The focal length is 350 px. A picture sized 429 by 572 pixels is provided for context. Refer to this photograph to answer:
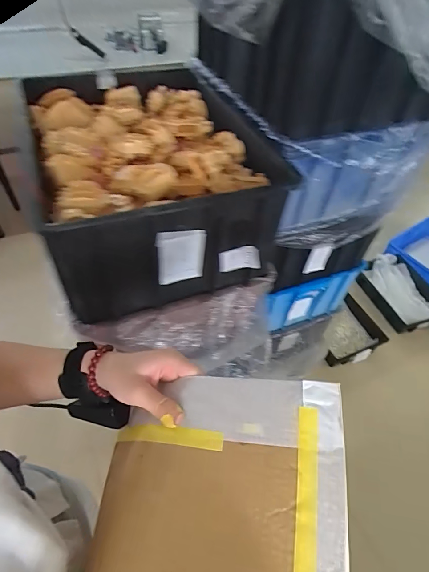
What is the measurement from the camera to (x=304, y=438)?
27.8 centimetres

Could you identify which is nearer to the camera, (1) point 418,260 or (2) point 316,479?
(2) point 316,479

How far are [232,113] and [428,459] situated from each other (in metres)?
1.600

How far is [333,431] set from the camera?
27.2cm

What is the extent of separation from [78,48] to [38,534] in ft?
6.141

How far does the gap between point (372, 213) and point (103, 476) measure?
1071 mm

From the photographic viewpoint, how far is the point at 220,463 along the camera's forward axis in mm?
291

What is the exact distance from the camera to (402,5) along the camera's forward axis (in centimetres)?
48.9

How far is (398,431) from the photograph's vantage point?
1.543 m

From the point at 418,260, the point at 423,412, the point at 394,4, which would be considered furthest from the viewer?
the point at 418,260

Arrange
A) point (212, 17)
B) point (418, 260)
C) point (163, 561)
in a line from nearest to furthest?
point (163, 561), point (212, 17), point (418, 260)

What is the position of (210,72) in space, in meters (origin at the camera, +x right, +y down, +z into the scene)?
(-0.008, -0.477, 0.776)

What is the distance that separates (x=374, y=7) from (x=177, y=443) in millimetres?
594

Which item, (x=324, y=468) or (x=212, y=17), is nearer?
(x=324, y=468)

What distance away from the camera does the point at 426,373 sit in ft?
5.385

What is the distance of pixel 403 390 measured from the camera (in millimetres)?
1618

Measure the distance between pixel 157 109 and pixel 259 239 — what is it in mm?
383

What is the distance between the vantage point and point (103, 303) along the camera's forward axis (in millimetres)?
594

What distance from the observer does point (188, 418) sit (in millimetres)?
315

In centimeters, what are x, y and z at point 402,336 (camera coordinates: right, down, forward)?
(91.4, 24.5, 169.0)

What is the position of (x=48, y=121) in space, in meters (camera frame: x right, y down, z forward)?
(-0.319, -0.316, 0.669)

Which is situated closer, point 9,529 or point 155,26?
point 9,529

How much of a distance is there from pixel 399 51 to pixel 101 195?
1.701 feet
